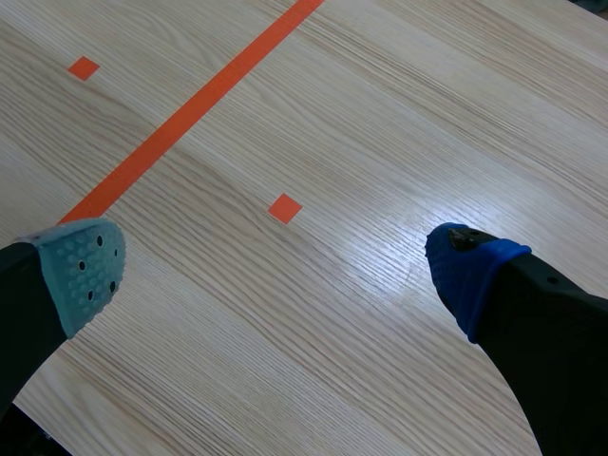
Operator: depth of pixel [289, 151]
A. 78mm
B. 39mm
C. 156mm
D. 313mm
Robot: D.
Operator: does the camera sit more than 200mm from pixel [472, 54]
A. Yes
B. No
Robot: A.
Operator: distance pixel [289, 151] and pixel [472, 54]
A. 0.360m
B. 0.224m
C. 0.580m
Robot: B.
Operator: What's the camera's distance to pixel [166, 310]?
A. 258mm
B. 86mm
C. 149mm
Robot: A.
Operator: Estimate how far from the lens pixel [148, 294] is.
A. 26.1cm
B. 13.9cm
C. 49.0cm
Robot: A.
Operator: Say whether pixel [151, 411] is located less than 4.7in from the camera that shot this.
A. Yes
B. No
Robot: B.
